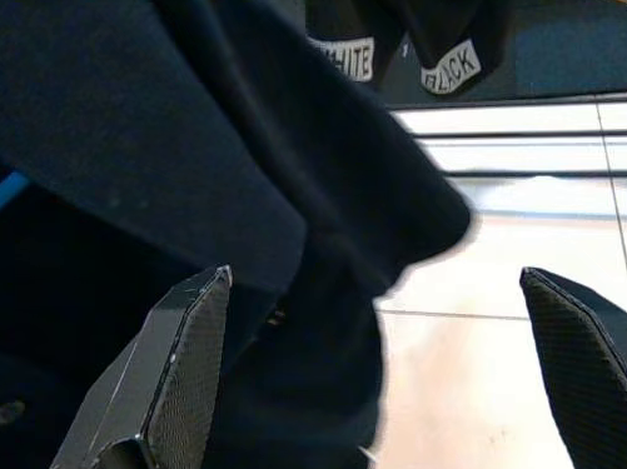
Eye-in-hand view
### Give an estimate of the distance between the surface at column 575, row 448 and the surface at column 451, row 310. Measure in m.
0.758 m

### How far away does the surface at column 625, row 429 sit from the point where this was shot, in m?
0.073 m

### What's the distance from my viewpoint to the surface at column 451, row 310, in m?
0.822 m

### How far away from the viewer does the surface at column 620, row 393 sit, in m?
0.076 m

